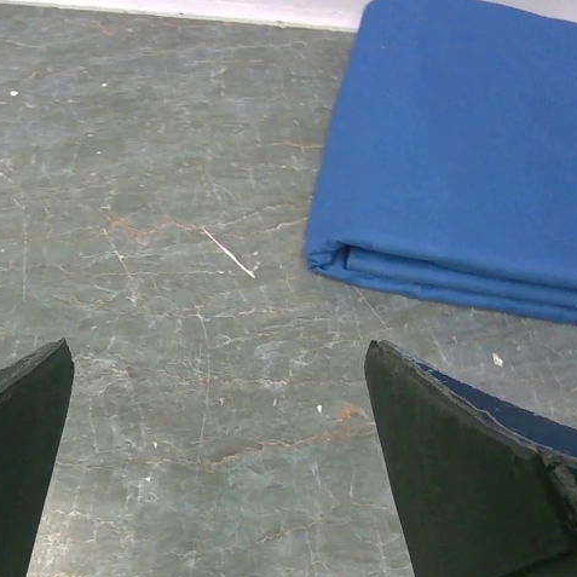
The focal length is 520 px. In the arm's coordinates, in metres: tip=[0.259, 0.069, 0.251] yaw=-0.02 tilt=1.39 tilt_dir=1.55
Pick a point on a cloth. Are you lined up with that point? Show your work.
Cloth: at (472, 208)
Where the gripper would land, going straight down: (235, 486)
Error right in the image: about 0.182 m
Error up in the image: about 0.186 m
Image right, in the arm's axes = (cos(yaw), sin(yaw)) = (cos(-0.02), sin(-0.02)) = (1.000, -0.020)
Image up, in the arm's axes = (-sin(yaw), cos(yaw)) = (0.020, 1.000)
Move = error right * image right + error up * image up = 0.182 * (1.000, -0.020) + 0.186 * (0.020, 1.000) = (0.186, 0.182) m
New position = tip + move = (0.259, 0.069) + (0.186, 0.182) = (0.445, 0.251) m
Distance to move = sqrt(0.186^2 + 0.182^2) = 0.260 m
Lined up (within 0.02 m)? 0.260 >= 0.02, so no
